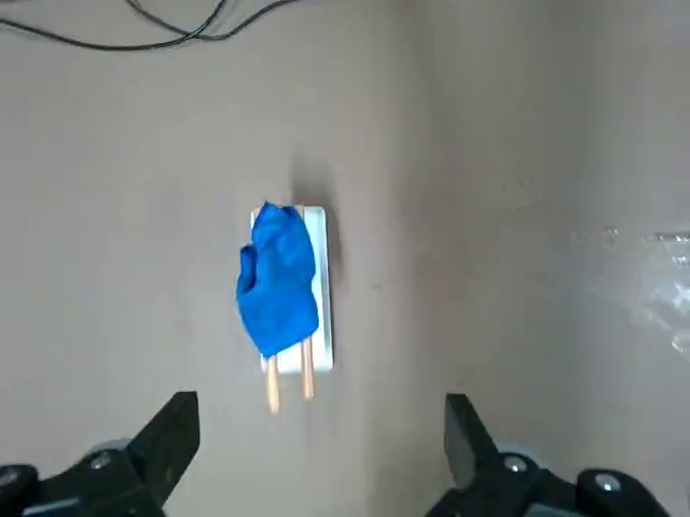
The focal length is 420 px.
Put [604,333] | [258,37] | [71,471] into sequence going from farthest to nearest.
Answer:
1. [604,333]
2. [258,37]
3. [71,471]

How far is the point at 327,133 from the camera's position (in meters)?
0.597

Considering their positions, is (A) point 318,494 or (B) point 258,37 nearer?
(B) point 258,37

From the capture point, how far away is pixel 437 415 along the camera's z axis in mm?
635

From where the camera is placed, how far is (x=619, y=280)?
61.5cm

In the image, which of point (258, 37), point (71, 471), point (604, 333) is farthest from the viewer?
point (604, 333)

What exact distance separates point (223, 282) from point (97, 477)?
542 mm

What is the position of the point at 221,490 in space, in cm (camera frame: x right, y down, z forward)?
(-19.6, 35.4, 64.8)

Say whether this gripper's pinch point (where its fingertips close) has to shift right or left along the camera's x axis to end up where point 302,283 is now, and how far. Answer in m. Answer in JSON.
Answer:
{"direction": "left", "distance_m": 0.040}

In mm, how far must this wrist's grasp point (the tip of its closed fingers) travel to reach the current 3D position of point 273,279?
294

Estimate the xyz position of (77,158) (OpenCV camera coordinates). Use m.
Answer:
(-0.391, -0.153, 0.601)

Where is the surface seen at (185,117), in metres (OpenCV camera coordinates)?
(-0.230, -0.210, 0.595)

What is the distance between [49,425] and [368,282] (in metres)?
0.539

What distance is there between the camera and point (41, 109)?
594mm

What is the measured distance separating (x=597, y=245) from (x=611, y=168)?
11.2cm

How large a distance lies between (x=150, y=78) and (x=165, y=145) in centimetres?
9.7

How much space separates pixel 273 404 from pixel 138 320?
0.241 meters

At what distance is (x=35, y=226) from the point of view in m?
0.610

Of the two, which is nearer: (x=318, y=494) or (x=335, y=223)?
(x=335, y=223)

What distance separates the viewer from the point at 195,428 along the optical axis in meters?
0.144

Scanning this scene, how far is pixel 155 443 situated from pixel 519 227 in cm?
59.2

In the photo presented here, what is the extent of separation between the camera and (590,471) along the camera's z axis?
3.64 inches

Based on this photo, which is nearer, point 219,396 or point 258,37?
point 258,37

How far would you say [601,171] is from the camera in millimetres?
600

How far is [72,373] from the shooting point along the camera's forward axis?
0.631 metres

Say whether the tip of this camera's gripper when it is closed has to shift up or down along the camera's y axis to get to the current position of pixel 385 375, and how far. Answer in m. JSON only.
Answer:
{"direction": "down", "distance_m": 0.117}

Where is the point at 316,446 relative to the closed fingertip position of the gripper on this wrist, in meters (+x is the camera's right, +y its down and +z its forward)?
(-0.039, 0.230, 0.485)
